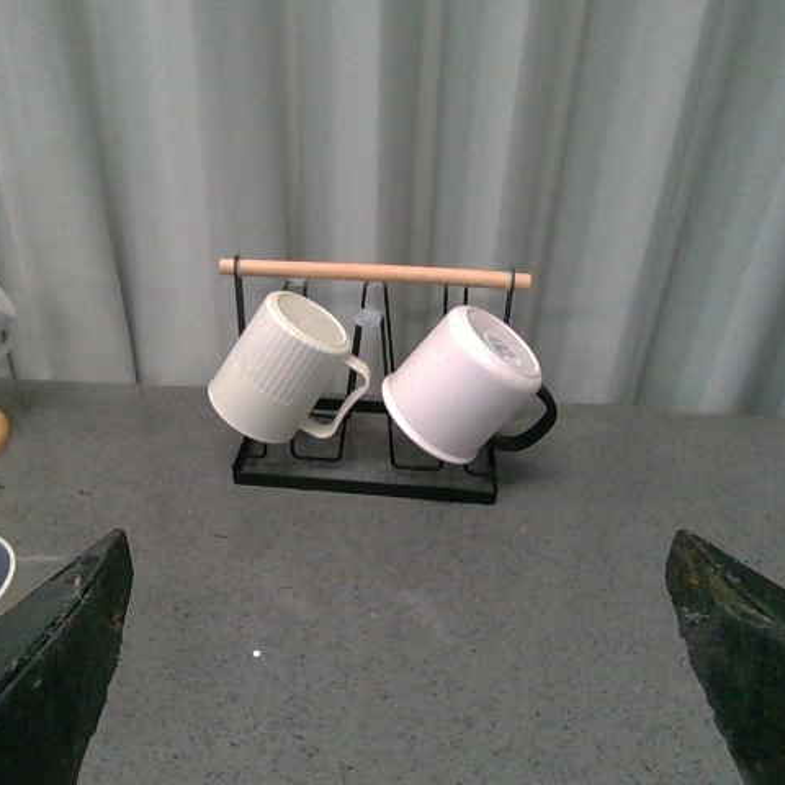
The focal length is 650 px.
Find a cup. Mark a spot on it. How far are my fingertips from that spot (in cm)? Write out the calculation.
Where the fingertips would meet: at (384, 546), depth: about 10.0 cm
Cup: at (287, 358), depth: about 47.7 cm
Ahead = object depth - fingertip depth = 47.7 - 10.0 = 37.7 cm
Right of the fingertips: about -4.2 cm
Down from the fingertips: about -5.3 cm
Total distance = sqrt(ahead^2 + right^2 + down^2) = sqrt(37.7^2 + (-4.2)^2 + (-5.3)^2) = 38.3 cm
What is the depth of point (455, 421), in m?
0.472
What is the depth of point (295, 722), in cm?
37.4
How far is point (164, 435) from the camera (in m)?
0.631
